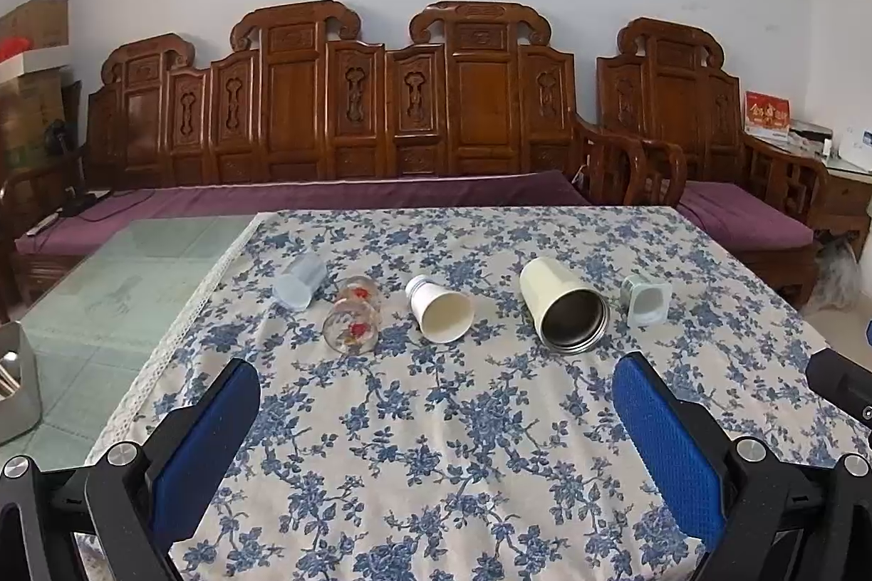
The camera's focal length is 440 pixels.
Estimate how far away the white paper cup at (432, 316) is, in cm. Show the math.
Actual span ≈ 6.5 cm
Edges: (423, 335), (447, 288)
Span in the image = √((447 - 423)² + (335 - 288)²) = 53 px
Depth = focal length · actual span / span in the image = 440 · 6.5 / 53 = 54.0 cm
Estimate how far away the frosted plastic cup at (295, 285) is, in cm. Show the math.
Actual span ≈ 9.0 cm
Edges: (282, 305), (316, 255)
Span in the image = √((316 - 282)² + (305 - 255)²) = 60 px
Depth = focal length · actual span / span in the image = 440 · 9.0 / 60 = 66.0 cm
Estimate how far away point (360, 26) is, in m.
1.50
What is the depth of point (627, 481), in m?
0.33
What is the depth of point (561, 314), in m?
0.54
